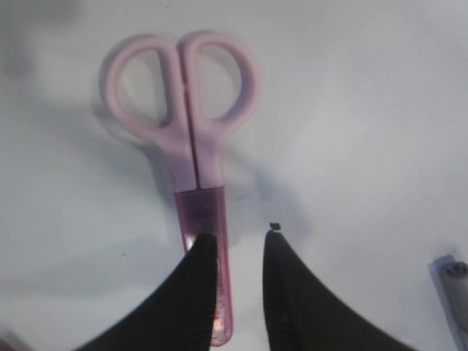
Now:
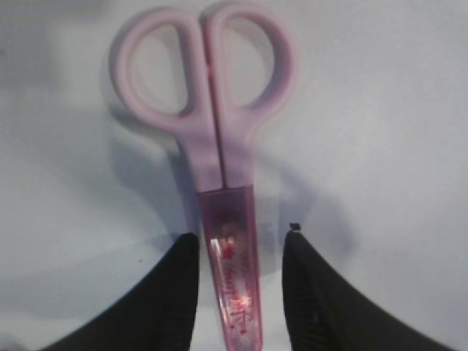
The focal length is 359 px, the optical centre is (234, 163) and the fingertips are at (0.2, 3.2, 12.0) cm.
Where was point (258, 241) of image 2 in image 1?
[228, 233]
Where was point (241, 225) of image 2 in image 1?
[213, 220]
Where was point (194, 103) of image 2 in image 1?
[172, 115]
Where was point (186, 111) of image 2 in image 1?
[165, 122]
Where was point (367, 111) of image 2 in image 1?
[323, 120]
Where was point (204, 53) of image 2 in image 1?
[181, 74]
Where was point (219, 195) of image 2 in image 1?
[193, 195]
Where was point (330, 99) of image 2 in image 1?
[290, 112]
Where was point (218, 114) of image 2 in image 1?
[192, 125]
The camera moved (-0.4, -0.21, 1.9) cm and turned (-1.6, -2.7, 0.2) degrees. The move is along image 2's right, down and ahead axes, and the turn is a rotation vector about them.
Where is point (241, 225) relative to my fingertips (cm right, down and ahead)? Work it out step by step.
In image 1: (213, 220)
Lens distortion: small
Corrected for the turn = (213, 220) rotated by (1.6, 2.7, -0.2) degrees = (230, 210)
Shift in y = 210 - 225 = -15 px
Pixels from centre = 210 - 163 = 47 px
Depth = (focal length * move down - pixels from centre * move ahead) / shift = (359 * (-0.21) - 47 * 1.9) / (-15) = (-75.39 - 89.3) / (-15) = -164.69 / (-15) = 11.0 cm
Right of the camera = (x - centre x) * depth / focal length = (241 - 234) * 11.0 / 359 = 0.2 cm
Down from the camera = (y - centre y) * depth / focal length = (225 - 163) * 11.0 / 359 = 1.9 cm
From the fingertips = (right, down, depth) - fingertips = (0.2, 1.9, 11.0) - (0.2, 3.2, 12.0) = (0.0, -1.3, -1.0) cm
Would the fingertips close on that exact spot? maybe
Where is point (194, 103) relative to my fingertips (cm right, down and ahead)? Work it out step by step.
In image 1: (172, 115)
Lens distortion: small
Corrected for the turn = (172, 115) rotated by (1.6, 2.7, -0.2) degrees = (189, 105)
Shift in x = 189 - 194 = -5 px, too small to triangulate
Depth ~ 11.0 cm
Right of the camera = (x - centre x) * depth / focal length = (194 - 234) * 11.0 / 359 = -1.2 cm
Down from the camera = (y - centre y) * depth / focal length = (103 - 163) * 11.0 / 359 = -1.8 cm
From the fingertips = (right, down, depth) - fingertips = (-1.2, -1.8, 11.0) - (0.2, 3.2, 12.0) = (-1.4, -5.0, -1.0) cm
Would the fingertips close on that exact spot? no
